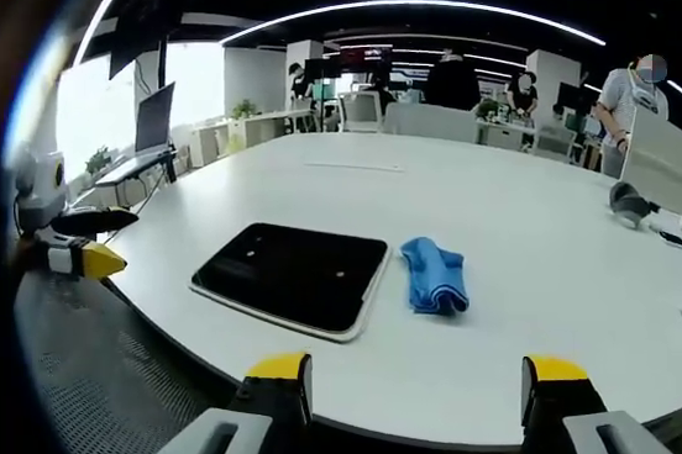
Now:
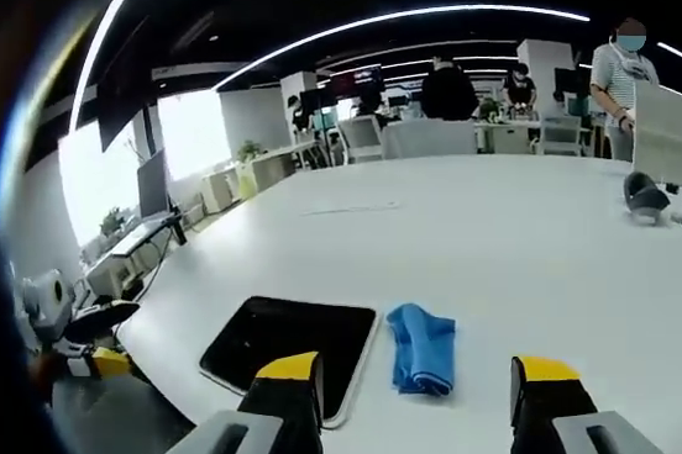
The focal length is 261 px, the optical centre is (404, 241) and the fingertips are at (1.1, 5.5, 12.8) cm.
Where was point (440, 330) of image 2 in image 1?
[450, 263]
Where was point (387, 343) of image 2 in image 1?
[400, 271]
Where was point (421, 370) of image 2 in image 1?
[443, 284]
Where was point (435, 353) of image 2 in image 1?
[451, 277]
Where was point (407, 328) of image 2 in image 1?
[422, 256]
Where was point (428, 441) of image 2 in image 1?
[444, 359]
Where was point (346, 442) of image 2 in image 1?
[359, 356]
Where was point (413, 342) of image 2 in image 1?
[429, 266]
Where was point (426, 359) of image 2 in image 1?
[445, 278]
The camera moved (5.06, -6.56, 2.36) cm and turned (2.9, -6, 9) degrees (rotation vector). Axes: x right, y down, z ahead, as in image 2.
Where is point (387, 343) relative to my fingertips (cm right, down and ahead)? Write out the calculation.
In image 1: (400, 271)
Lens distortion: too large to triangulate
Estimated depth ≈ 27.4 cm
Right of the camera ≈ -1.9 cm
Down from the camera ≈ 11.4 cm
Offset = (right, down, depth) − fingertips = (-1.9, 11.4, 27.4) − (1.1, 5.5, 12.8) = (-3.0, 5.9, 14.6) cm
Would the fingertips close on that exact spot? no
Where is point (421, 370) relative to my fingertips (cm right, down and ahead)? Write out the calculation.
In image 1: (443, 284)
Lens distortion: too large to triangulate
Estimated depth ≈ 20.2 cm
Right of the camera ≈ 1.5 cm
Down from the camera ≈ 11.0 cm
Offset = (right, down, depth) − fingertips = (1.5, 11.0, 20.2) − (1.1, 5.5, 12.8) = (0.4, 5.5, 7.4) cm
Would the fingertips close on that exact spot? no
